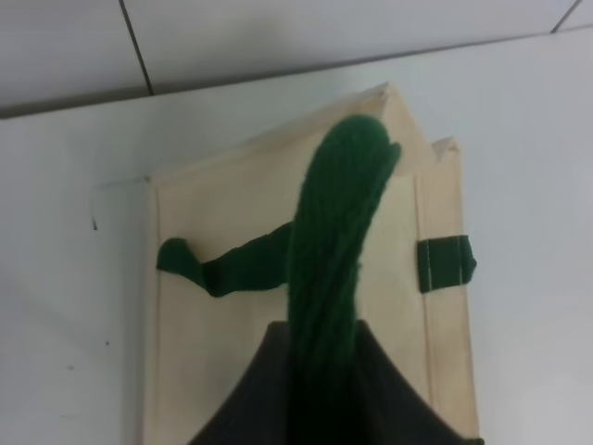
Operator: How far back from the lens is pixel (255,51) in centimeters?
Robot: 50.5 cm.
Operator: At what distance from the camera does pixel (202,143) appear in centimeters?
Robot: 51.2 cm.
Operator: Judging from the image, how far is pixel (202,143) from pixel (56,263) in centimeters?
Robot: 16.1 cm.
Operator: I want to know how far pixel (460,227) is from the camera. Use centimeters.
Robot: 50.6 cm.
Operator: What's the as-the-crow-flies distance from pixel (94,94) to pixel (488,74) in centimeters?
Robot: 37.3 cm.
